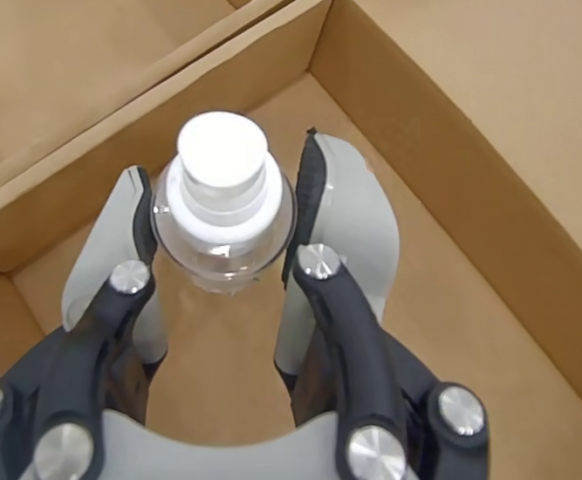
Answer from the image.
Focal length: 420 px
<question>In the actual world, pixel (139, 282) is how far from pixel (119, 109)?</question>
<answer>Close to 10.2 centimetres.</answer>
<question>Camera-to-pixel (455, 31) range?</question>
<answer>That's 18.9 centimetres.</answer>
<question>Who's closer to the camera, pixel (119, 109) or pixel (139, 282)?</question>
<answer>Pixel (139, 282) is closer to the camera.</answer>
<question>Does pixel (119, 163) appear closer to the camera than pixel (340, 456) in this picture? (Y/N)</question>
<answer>N</answer>
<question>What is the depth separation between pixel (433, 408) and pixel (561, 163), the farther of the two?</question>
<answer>by 11.0 centimetres</answer>
